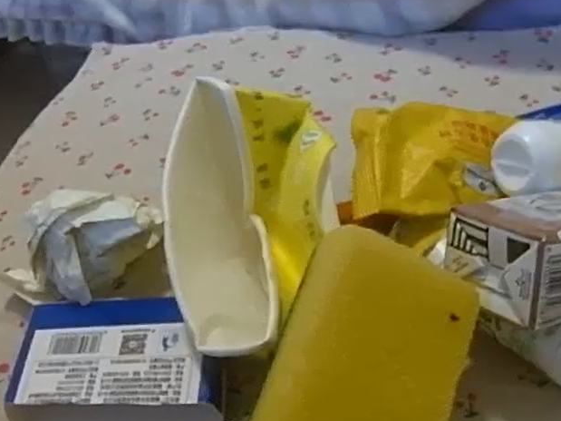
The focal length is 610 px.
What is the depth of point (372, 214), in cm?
28.2
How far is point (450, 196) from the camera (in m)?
0.294
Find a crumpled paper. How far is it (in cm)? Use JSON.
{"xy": [91, 237], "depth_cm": 29.3}
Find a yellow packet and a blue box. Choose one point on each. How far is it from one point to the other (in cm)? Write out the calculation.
Yellow packet: at (418, 155), depth ≈ 30.2 cm
Blue box: at (110, 373), depth ≈ 24.9 cm
Difference in the image plane ≈ 17.3 cm
Depth difference = 30.2 - 24.9 = 5.3 cm
Total distance = √(difference in the image plane² + depth difference²) = √(17.3² + 5.3²) = 18.1 cm
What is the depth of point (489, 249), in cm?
23.7
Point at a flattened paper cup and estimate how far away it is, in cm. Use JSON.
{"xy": [218, 228], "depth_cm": 28.3}
